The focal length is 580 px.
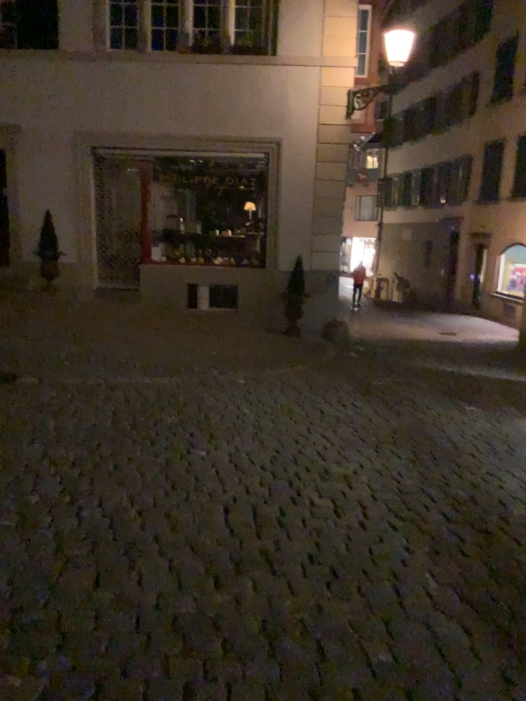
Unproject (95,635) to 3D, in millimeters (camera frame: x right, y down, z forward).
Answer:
(-579, 1021, 2027)

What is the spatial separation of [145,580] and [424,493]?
1.96 metres

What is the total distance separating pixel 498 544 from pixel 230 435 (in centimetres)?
206

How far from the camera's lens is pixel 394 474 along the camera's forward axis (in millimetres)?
3932

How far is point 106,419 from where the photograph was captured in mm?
4512

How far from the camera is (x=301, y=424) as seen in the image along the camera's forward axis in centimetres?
487

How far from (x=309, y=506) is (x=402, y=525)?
52cm

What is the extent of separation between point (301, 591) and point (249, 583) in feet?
0.73

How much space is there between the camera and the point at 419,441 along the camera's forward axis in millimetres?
4688

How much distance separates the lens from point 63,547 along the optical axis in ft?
8.47

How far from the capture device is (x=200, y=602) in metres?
2.28

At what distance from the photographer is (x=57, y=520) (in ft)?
9.29

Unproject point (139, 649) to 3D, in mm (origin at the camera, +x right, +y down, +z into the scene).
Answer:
(-415, 1042, 1976)

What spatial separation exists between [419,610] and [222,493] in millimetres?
1340

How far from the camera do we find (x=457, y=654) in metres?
2.12

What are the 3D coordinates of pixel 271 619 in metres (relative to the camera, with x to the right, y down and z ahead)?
(0.04, 1.06, 2.22)

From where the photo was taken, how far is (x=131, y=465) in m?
3.63
